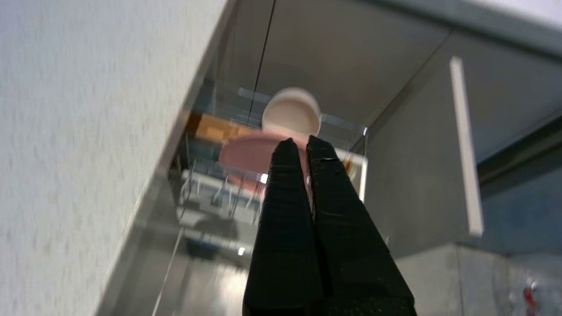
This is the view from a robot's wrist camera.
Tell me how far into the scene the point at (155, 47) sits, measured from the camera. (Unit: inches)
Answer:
Approximately 12.0 in.
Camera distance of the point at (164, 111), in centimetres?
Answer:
The camera is 27.5 cm from the point at (164, 111).
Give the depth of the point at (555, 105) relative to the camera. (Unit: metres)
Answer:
Roughly 0.627 m from the viewpoint.
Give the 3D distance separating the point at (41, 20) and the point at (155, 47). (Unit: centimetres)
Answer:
Roughly 10.8 cm in a straight line.
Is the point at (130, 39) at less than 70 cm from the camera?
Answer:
yes
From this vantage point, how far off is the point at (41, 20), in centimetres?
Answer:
Around 29.1 cm.
